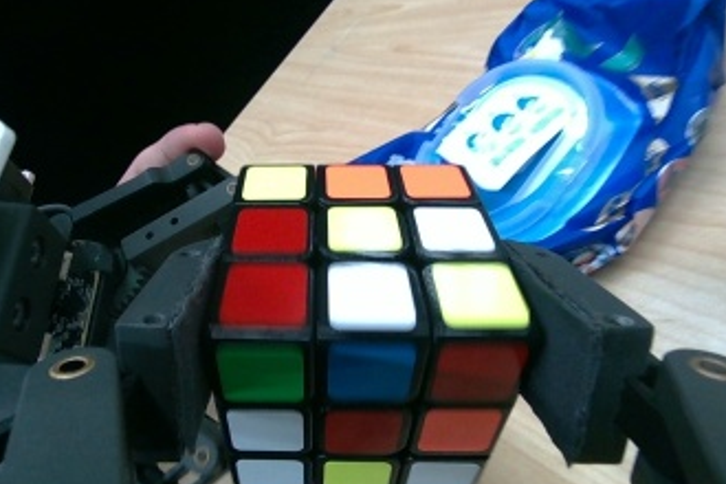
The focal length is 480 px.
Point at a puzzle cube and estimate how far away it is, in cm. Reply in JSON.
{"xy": [366, 311], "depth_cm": 8.1}
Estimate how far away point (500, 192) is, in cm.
22.4
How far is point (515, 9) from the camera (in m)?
0.331
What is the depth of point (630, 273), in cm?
19.4
